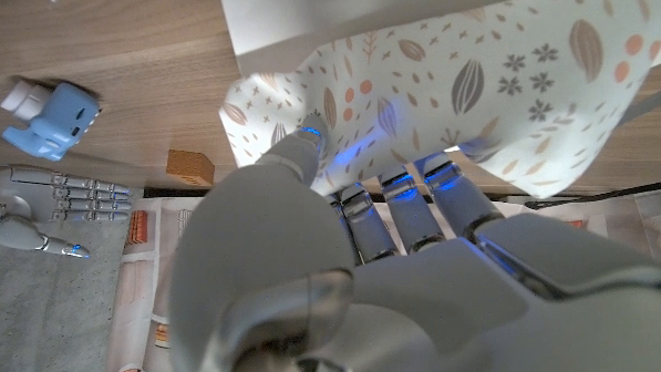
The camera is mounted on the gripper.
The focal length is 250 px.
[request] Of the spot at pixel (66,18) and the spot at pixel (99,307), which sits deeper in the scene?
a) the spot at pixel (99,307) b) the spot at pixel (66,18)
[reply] a)
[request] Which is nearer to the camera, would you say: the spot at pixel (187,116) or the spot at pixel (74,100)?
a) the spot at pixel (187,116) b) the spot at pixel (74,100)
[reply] b)
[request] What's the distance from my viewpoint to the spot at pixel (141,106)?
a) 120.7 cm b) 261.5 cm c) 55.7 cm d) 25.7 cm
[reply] d)
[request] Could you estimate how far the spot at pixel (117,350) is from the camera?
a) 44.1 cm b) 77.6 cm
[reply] b)
